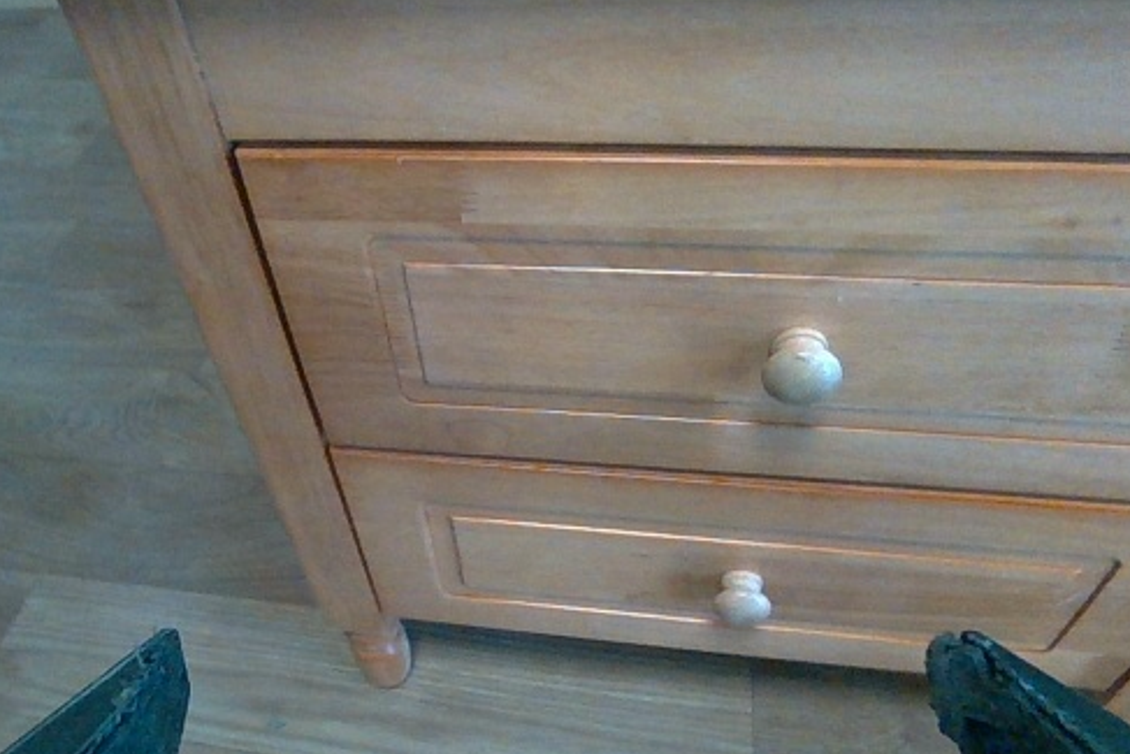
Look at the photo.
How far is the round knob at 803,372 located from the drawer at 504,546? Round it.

About 0.19 m.

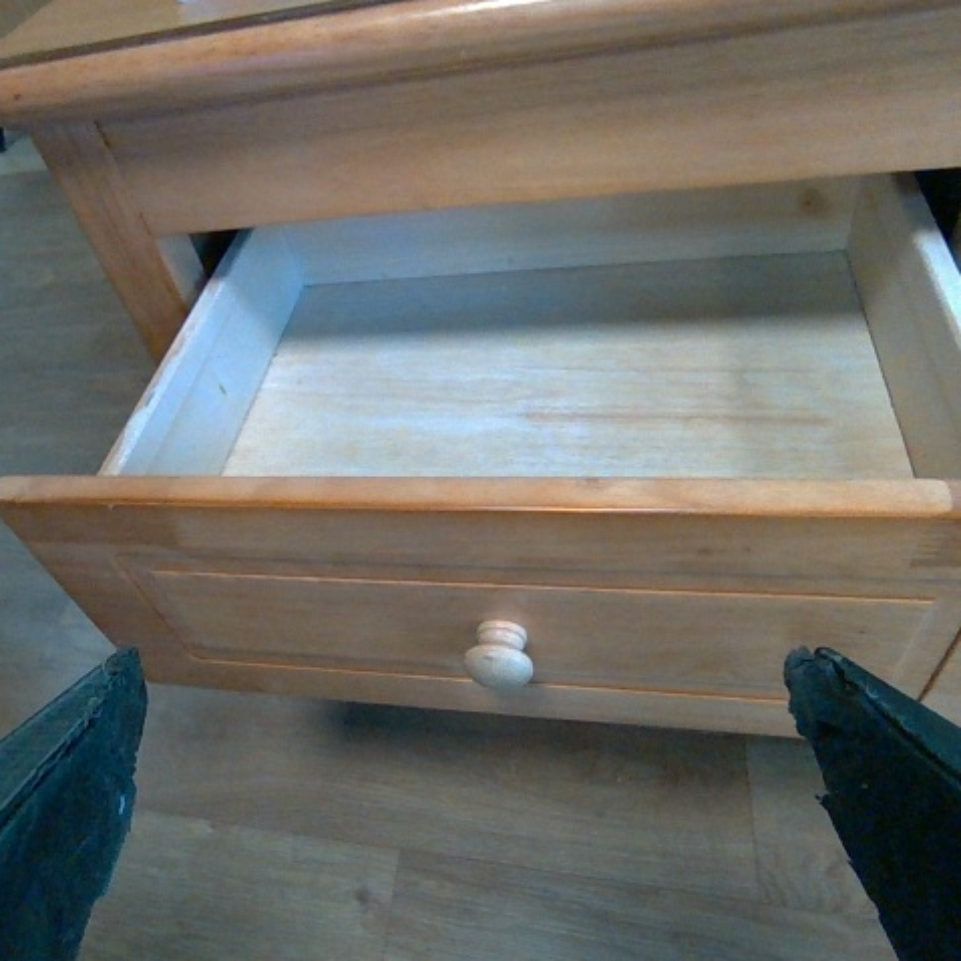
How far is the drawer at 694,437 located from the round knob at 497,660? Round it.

About 0.17 m.

